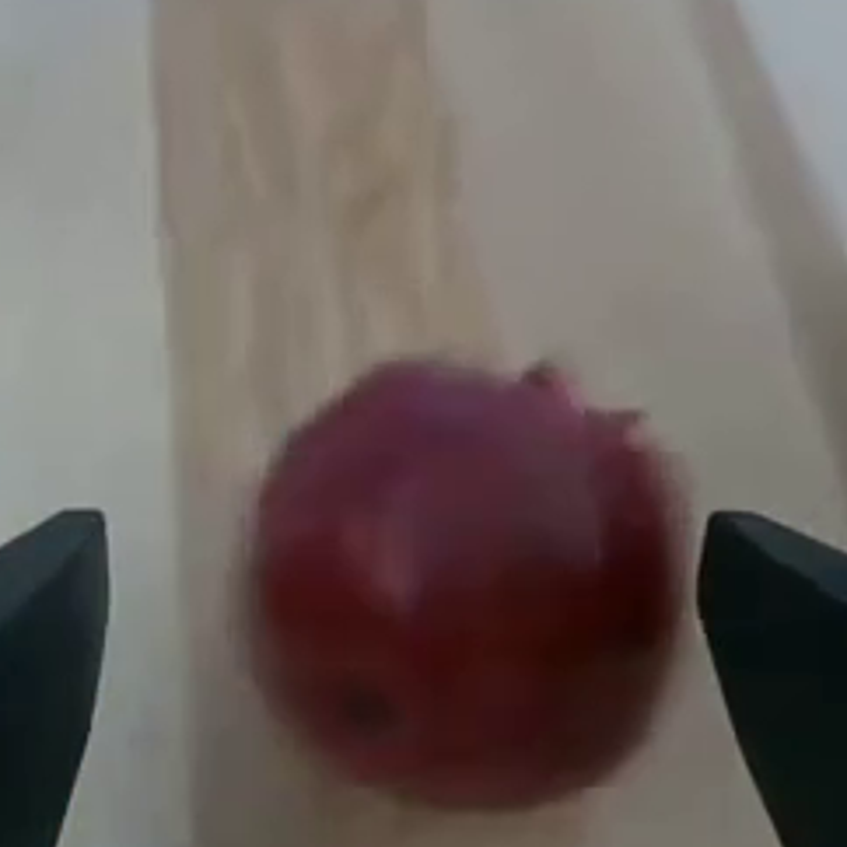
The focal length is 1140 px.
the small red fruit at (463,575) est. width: 4.1 centimeters
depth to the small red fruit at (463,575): 10.0 centimeters
